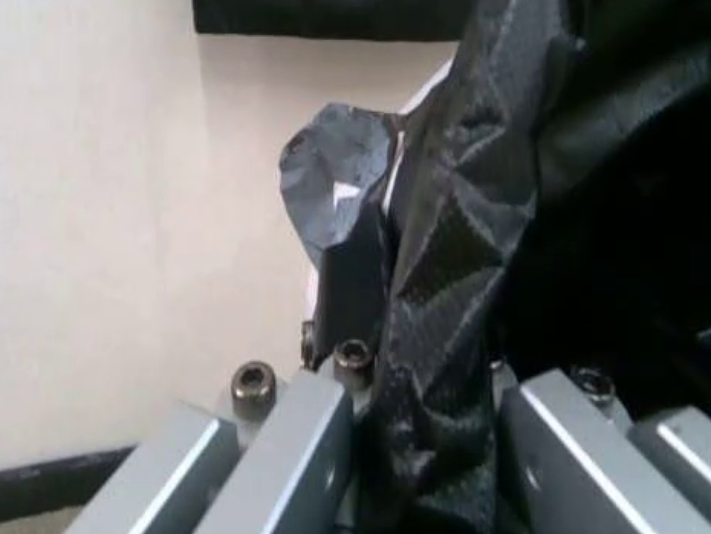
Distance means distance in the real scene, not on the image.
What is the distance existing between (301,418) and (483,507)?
32mm

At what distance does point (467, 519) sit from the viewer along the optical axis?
81mm

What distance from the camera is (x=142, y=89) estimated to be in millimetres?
406

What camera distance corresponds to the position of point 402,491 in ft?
0.267

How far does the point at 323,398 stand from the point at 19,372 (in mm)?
518

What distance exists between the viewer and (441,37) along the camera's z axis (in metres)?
0.423

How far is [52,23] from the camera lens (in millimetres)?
367

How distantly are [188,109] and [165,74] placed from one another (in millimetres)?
29

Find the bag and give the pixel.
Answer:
[592, 169]

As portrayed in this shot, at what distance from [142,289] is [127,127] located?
12.7 cm

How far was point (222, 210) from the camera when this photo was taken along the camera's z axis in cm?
47.3

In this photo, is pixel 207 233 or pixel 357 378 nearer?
pixel 357 378

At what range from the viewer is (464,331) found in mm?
80

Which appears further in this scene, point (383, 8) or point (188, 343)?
point (188, 343)

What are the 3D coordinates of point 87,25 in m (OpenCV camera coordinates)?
(-0.210, -0.142, 0.375)

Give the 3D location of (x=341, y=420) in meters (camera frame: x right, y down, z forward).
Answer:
(-0.002, 0.020, 0.085)

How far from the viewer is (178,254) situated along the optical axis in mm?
479
